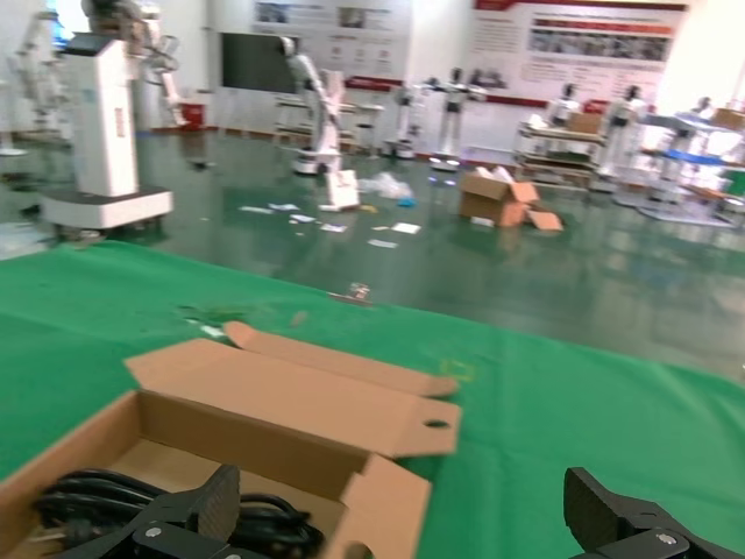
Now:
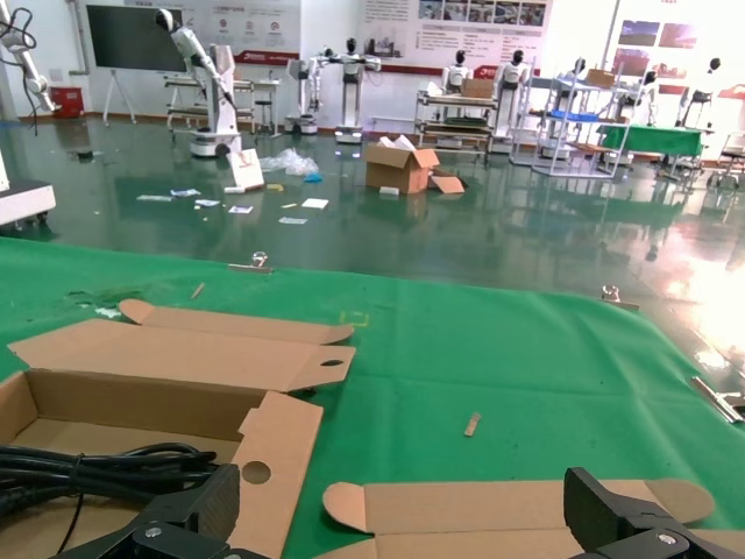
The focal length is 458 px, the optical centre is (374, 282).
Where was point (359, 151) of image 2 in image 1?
[453, 179]
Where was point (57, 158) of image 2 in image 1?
[177, 167]
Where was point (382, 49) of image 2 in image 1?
[487, 79]
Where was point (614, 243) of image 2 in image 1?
[728, 300]
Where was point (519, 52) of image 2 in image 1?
[634, 88]
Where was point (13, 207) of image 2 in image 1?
[136, 209]
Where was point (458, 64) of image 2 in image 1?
[565, 97]
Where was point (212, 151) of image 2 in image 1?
[312, 169]
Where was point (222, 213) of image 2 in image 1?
[315, 230]
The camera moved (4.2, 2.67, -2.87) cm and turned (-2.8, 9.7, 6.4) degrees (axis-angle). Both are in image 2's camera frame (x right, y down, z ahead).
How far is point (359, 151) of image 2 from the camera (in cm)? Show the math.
In image 1: (453, 179)
Lens distortion: small
With the camera's turn undone = (453, 179) rotated by (2.8, -9.7, -6.4) degrees = (362, 153)
Parallax in x = 362 - 359 = 3 px, too small to triangulate
Estimated depth ≈ 549.2 cm
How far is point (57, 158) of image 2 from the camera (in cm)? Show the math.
In image 1: (177, 167)
Lens distortion: small
With the camera's turn undone = (177, 167) rotated by (2.8, -9.7, -6.4) degrees = (59, 160)
Parallax in x = 59 - 57 = 2 px, too small to triangulate
Estimated depth ≈ 428.2 cm
